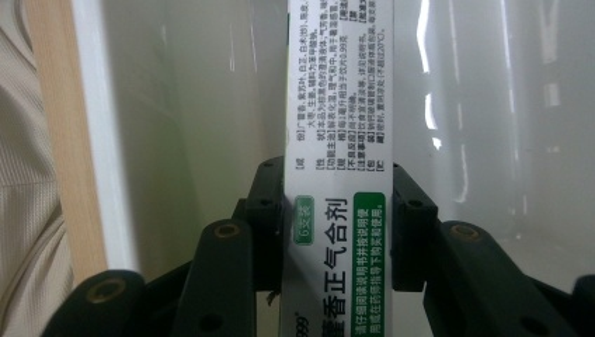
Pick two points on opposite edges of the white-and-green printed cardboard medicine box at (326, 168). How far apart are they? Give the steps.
Physical size ≈ 3.0 cm
Opposite edges: (284, 168), (392, 168)
Size in pixels = 392 - 284 = 108 px
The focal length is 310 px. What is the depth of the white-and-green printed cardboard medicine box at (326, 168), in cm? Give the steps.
Distance = focal length × physical size / size in pixels = 310 × 3.0 / 108 = 8.6 cm
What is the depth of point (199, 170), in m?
0.201
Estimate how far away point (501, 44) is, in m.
0.178
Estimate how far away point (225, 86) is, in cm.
19.6
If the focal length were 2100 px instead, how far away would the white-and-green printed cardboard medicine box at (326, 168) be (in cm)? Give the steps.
Distance = focal length × physical size / size in pixels = 2100 × 3.0 / 108 = 58.3 cm
